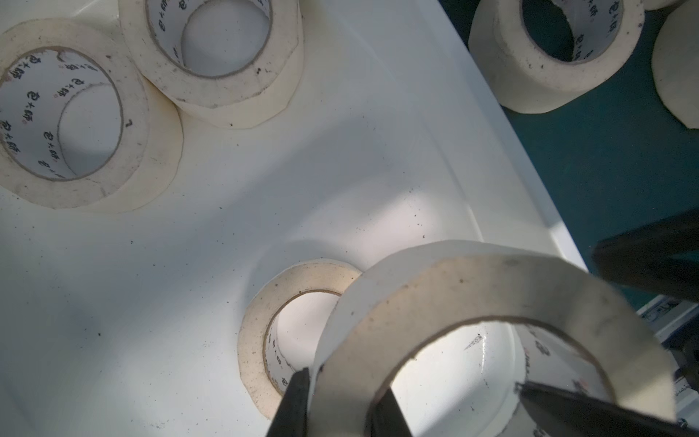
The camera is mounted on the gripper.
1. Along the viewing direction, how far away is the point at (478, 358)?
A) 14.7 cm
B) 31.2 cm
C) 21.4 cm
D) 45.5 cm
C
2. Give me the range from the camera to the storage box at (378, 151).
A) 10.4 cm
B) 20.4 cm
B
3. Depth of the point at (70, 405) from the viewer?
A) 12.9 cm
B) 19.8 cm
B
